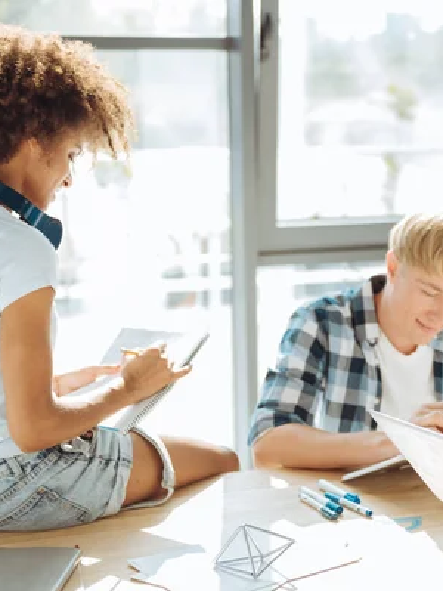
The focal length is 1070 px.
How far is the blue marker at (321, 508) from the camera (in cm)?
176.9
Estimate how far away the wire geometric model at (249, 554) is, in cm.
160.0
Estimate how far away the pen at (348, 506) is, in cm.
178.1
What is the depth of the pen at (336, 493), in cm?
184.1
